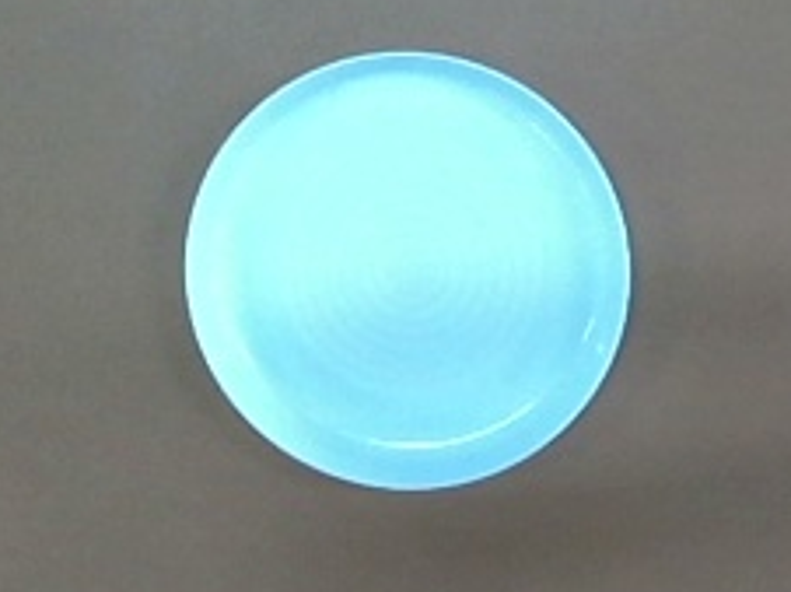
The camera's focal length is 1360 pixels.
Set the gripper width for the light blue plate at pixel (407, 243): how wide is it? Close to 0.184m.
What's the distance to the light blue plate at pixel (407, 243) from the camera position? Estimated at 0.572m.
